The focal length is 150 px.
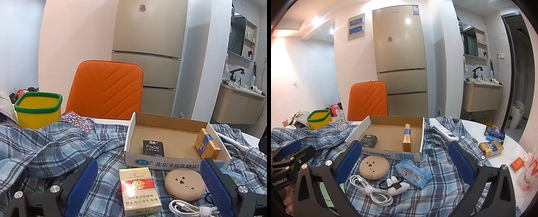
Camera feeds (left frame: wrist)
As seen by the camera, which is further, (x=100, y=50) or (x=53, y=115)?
(x=100, y=50)

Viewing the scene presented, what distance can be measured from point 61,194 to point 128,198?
0.155 m

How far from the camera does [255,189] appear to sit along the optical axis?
204mm

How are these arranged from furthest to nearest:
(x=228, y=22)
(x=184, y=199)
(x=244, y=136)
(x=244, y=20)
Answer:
(x=244, y=20) > (x=228, y=22) > (x=244, y=136) > (x=184, y=199)

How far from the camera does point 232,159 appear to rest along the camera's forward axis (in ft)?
1.032

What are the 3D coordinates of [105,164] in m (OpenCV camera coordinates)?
(-0.059, 0.115, 0.283)

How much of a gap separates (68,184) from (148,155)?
214 millimetres

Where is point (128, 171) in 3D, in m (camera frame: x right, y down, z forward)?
(-0.011, 0.112, 0.243)

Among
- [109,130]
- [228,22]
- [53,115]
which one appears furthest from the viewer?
[228,22]

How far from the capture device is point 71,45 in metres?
1.393

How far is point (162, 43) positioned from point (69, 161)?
3.297ft

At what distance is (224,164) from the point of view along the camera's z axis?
262 millimetres

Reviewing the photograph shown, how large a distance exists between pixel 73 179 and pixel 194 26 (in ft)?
5.428

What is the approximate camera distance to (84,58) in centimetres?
146.6

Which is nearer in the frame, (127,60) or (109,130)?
(109,130)

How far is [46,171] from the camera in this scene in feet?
0.549

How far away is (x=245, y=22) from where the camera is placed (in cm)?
128.5

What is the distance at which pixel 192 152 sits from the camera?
1.119ft

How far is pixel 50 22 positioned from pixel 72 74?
71.6 centimetres

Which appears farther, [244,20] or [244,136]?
[244,20]

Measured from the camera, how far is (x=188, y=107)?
1424 mm

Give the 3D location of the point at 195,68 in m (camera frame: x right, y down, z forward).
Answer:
(0.593, -0.394, 1.280)

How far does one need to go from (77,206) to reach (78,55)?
1.622m
